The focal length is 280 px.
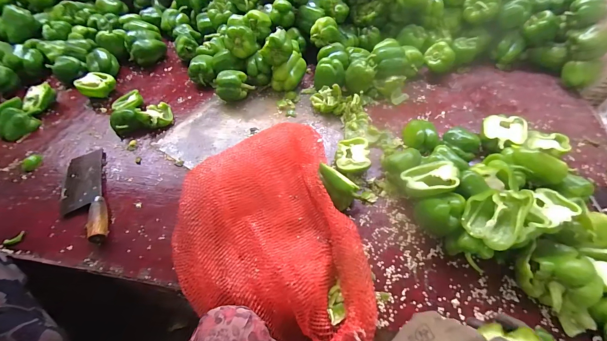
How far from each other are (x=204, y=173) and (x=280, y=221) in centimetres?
17.6

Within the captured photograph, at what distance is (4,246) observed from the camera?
542mm

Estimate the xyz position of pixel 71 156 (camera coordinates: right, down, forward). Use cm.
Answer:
(-56.5, -3.5, 68.0)

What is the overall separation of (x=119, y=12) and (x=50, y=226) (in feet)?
2.87

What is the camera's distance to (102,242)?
1.742ft

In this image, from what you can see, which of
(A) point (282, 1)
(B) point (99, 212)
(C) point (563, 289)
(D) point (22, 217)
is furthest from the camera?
(A) point (282, 1)

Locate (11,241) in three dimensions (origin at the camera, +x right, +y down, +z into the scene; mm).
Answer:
(-570, 139, 544)

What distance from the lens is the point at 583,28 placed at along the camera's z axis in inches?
31.20

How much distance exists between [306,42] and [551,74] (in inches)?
31.99

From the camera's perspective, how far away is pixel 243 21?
2.808 feet

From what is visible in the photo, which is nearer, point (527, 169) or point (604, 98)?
point (527, 169)

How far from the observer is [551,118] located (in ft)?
2.54

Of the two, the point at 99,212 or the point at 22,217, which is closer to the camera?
the point at 99,212

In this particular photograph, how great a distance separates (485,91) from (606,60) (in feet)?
1.00

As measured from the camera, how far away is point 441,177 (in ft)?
1.76

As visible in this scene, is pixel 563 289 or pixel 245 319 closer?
pixel 245 319

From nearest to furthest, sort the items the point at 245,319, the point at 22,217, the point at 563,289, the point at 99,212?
the point at 245,319
the point at 563,289
the point at 99,212
the point at 22,217

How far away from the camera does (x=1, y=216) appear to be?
59.0cm

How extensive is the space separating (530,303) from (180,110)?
0.89 metres

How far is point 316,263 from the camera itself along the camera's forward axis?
48.8 centimetres

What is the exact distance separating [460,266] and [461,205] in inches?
4.74

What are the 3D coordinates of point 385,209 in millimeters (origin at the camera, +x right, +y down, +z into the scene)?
(174, 83, 593)

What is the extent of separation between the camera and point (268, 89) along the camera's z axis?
831 mm
